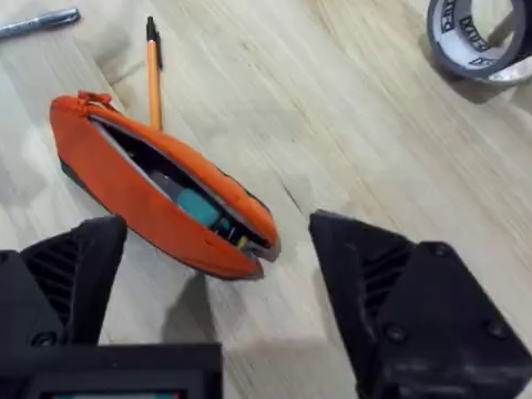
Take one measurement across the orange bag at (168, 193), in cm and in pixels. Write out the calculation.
True span ~ 22.0 cm
Edge pixels: (51, 105), (256, 259)
Span in pixels = sqrt((256 - 51)**2 + (259 - 105)**2) = 256 px
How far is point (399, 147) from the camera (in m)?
0.389
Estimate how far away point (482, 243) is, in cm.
35.7
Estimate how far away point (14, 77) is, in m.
0.452
